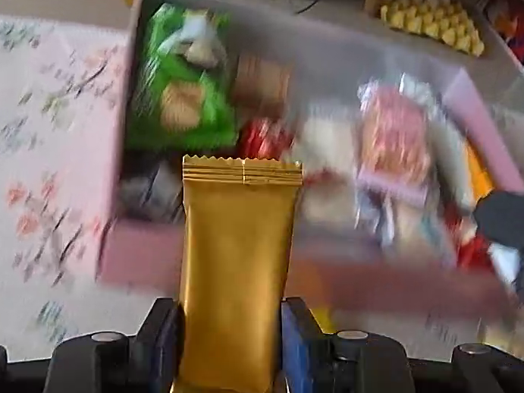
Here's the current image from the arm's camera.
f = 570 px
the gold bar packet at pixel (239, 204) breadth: 2.7 cm
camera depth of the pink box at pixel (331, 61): 38.6 cm
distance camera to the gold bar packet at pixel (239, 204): 15.4 cm
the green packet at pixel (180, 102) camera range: 28.0 cm
